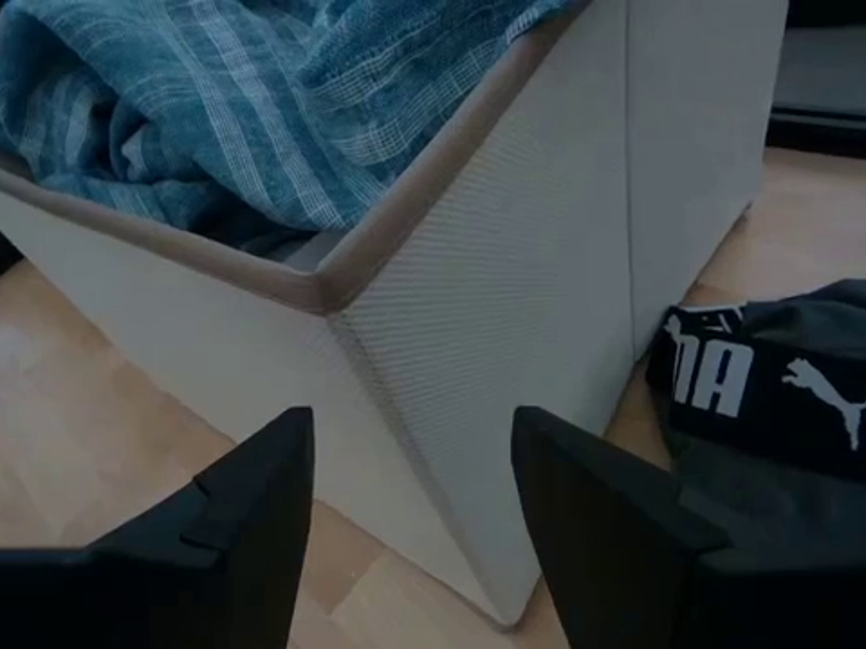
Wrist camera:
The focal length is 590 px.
The forward offset of the box at 497,343 from the gripper's fingertips along the approach axis is 4 cm.
Aligning the TCP with the box at 497,343 requires a shift to the right.
